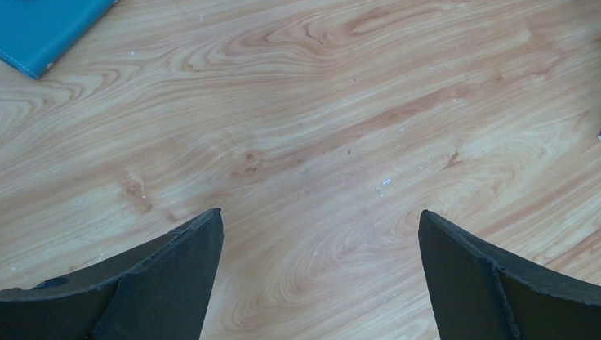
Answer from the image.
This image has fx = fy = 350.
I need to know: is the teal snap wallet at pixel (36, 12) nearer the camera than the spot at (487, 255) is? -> No
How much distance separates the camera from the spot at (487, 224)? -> Approximately 33.1 cm
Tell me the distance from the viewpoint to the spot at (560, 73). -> Approximately 37.9 cm
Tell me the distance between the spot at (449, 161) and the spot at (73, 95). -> Approximately 33.0 cm
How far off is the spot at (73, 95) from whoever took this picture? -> Approximately 28.6 cm
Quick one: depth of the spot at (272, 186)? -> Approximately 30.2 cm
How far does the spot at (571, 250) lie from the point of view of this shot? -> Approximately 34.3 cm
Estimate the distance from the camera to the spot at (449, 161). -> Approximately 33.5 cm
